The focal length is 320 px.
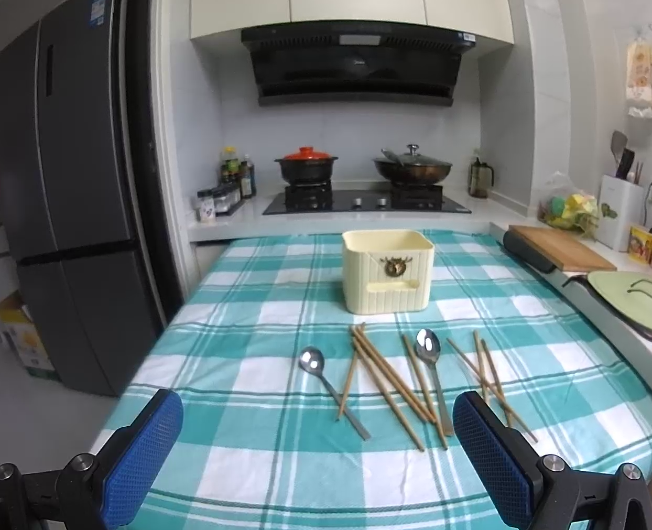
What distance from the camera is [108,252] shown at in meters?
1.00

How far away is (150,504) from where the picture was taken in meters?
0.23

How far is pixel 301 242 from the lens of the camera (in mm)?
989

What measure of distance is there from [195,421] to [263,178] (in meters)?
1.36

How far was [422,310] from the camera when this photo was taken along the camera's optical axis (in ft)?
1.99

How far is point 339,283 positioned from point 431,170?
697 millimetres

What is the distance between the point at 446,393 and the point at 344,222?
2.360 feet

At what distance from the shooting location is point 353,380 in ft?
1.43

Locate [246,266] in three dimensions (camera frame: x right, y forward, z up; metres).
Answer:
(-0.212, 0.844, -0.002)

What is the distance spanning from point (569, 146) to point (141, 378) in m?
1.54

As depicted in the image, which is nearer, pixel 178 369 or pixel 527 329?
pixel 178 369

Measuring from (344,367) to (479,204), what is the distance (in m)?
1.14

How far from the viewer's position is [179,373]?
44.8cm

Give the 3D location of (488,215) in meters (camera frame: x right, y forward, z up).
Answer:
(0.611, 1.109, 0.201)

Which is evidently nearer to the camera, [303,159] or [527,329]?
[527,329]

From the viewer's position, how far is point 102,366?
1206 mm

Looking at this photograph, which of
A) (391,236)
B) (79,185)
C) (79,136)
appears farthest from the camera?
(79,185)

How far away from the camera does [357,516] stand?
0.788 ft

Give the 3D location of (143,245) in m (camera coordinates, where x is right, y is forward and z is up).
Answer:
(-0.620, 0.985, 0.080)

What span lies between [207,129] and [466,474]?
55.16 inches

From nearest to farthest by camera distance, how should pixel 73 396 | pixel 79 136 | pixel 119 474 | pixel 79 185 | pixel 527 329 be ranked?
1. pixel 119 474
2. pixel 527 329
3. pixel 79 136
4. pixel 79 185
5. pixel 73 396

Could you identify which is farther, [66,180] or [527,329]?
[66,180]

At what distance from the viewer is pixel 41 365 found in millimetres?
1325
